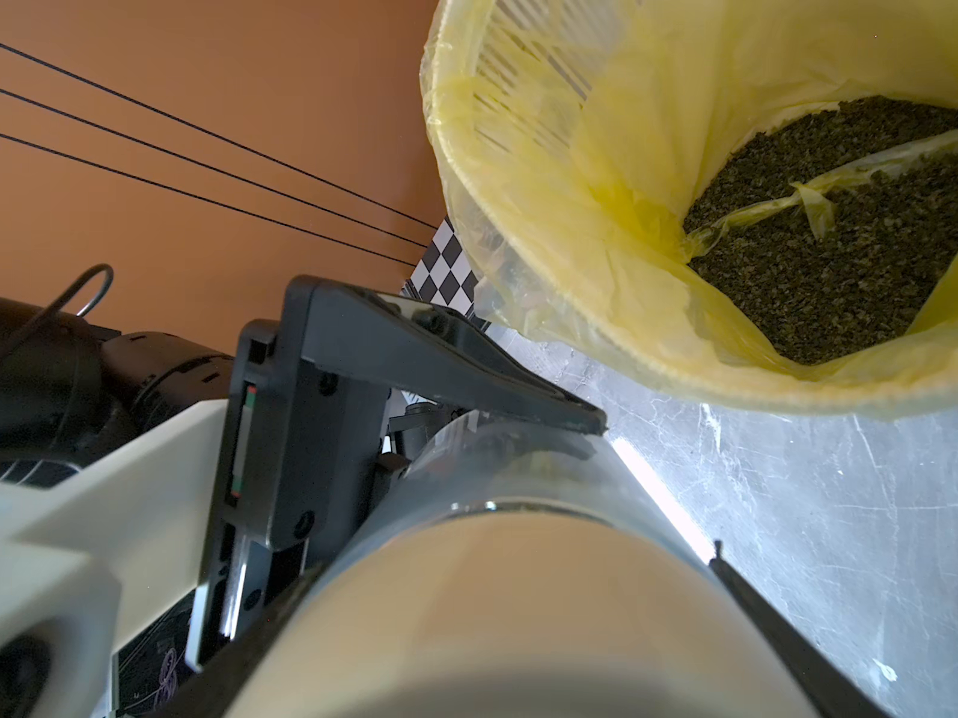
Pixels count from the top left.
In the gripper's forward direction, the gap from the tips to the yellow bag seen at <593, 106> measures 23 cm.
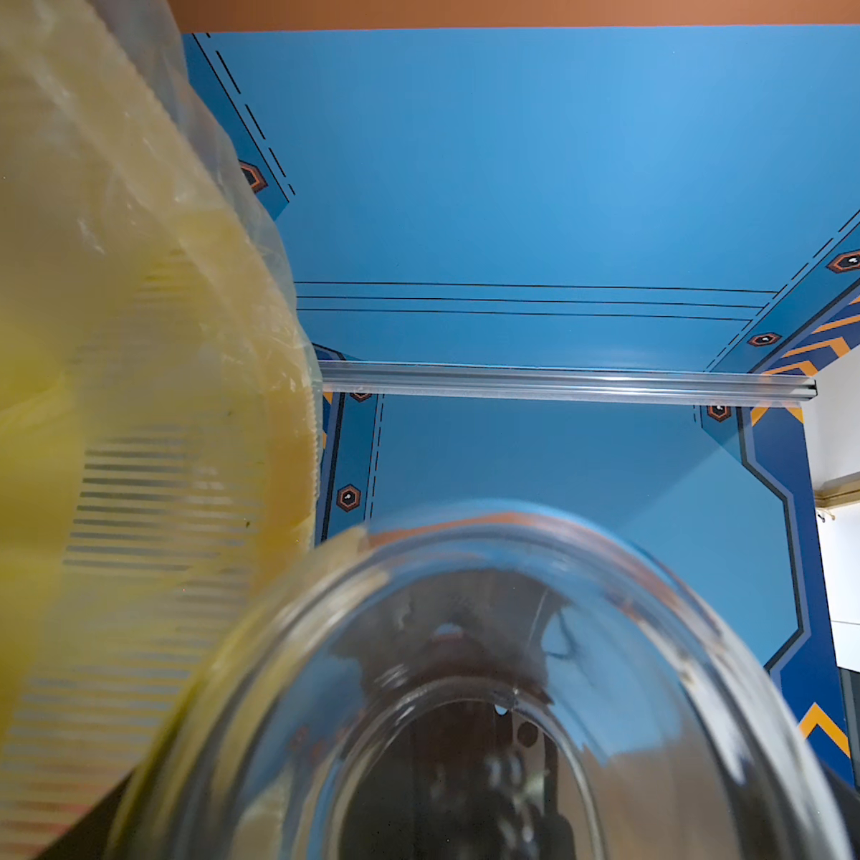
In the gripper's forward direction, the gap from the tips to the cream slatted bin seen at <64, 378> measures 11 cm.
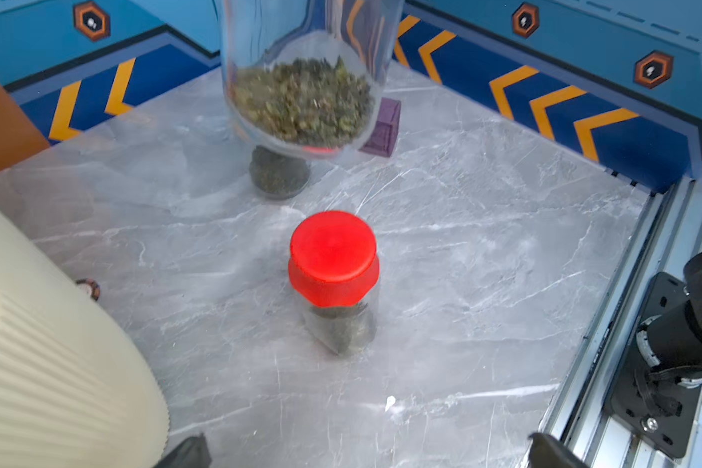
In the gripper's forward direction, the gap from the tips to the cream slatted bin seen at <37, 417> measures 5 cm.
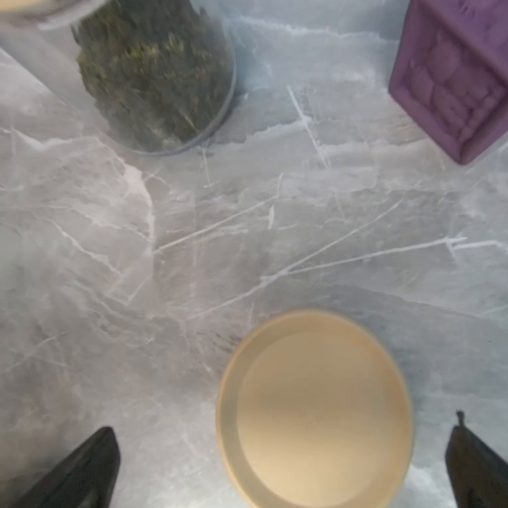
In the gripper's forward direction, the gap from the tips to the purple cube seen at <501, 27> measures 8 cm.
